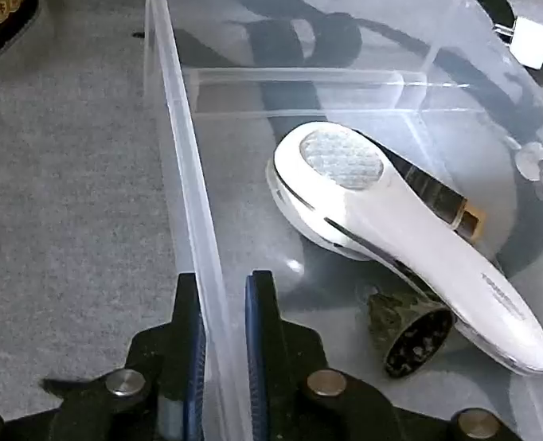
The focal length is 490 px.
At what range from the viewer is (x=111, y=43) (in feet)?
0.829

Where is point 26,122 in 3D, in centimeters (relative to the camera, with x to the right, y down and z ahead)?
(-11.8, -4.5, 21.2)

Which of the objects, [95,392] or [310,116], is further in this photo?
[310,116]

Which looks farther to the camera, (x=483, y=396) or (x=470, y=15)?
(x=470, y=15)

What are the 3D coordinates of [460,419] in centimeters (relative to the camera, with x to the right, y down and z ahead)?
(3.1, 3.3, 7.2)

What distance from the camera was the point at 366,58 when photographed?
246mm

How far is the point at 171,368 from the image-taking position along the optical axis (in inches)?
3.37

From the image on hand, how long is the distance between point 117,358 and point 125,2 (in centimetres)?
20.8

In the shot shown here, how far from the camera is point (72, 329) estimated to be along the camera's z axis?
16.6cm

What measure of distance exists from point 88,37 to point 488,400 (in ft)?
0.896

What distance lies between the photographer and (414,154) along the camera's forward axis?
251 mm

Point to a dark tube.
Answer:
(443, 204)

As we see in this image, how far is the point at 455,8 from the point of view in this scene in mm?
222

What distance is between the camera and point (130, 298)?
0.587ft

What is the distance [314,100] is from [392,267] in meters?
0.112

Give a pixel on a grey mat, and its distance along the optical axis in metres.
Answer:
[53,208], 0.193 metres

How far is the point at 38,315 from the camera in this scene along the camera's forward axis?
0.166m

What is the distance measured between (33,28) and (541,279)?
0.921 ft

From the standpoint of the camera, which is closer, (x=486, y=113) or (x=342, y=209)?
(x=342, y=209)
